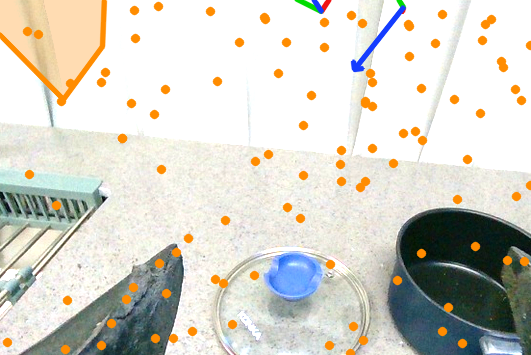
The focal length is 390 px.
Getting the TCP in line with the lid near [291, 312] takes 0.02 meters left and 0.26 meters down.
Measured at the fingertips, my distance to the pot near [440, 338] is 0.30 meters.
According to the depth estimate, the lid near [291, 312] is 0.42 meters from the camera.
